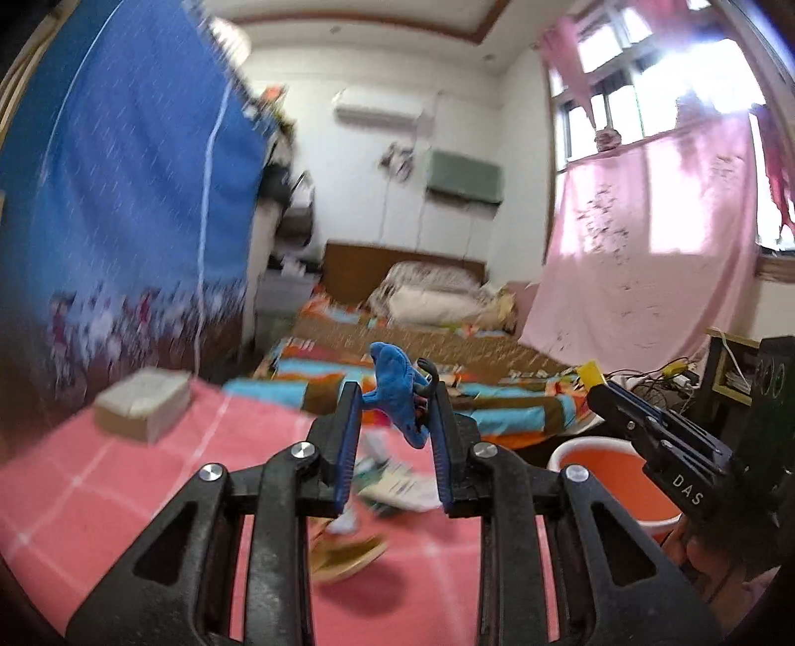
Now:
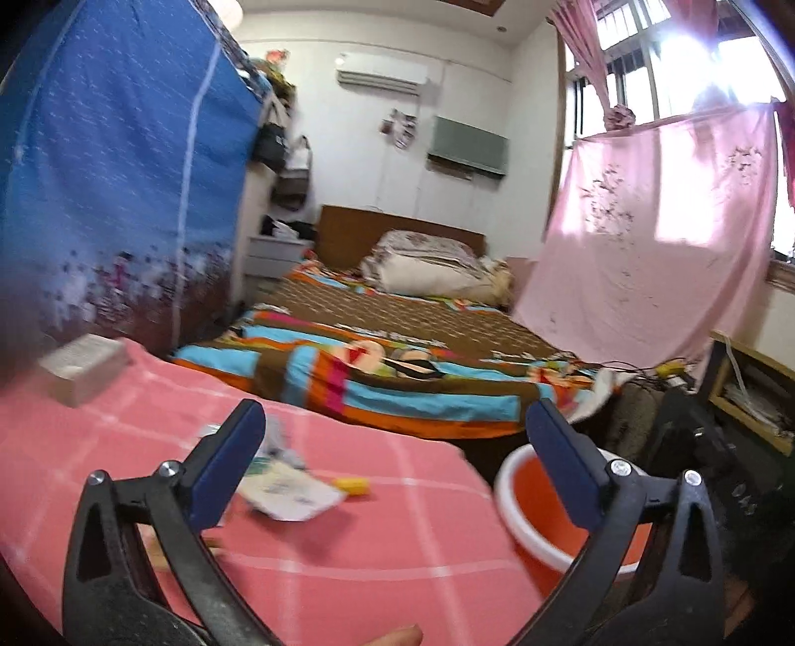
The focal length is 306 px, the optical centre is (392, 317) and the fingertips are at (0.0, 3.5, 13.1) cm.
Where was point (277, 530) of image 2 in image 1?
[408, 525]
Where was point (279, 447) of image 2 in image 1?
[383, 459]
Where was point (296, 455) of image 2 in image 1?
[400, 465]
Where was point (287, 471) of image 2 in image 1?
[398, 478]
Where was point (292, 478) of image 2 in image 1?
[406, 481]
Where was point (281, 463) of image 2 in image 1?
[390, 473]
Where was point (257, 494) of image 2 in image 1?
[388, 494]
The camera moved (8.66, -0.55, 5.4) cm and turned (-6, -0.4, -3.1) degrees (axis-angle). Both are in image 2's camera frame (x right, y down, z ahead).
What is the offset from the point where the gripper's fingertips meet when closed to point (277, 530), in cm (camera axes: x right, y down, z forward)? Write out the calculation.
In image 1: (408, 525)
Lens distortion: too large to triangulate
Estimated depth ≈ 16.6 cm
Right of the camera ≈ -8.2 cm
Down from the camera ≈ 15.1 cm
Offset = (right, down, depth) - fingertips = (-8.2, 15.1, 16.6) - (0.0, 3.5, 13.1) = (-8.2, 11.6, 3.5) cm
Between the fingers? no
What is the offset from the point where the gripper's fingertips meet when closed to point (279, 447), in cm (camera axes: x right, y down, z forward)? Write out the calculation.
In image 1: (383, 459)
Lens distortion: too large to triangulate
Estimated depth ≈ 23.3 cm
Right of the camera ≈ -9.7 cm
Down from the camera ≈ 11.2 cm
Offset = (right, down, depth) - fingertips = (-9.7, 11.2, 23.3) - (0.0, 3.5, 13.1) = (-9.7, 7.7, 10.2) cm
Between the fingers? no
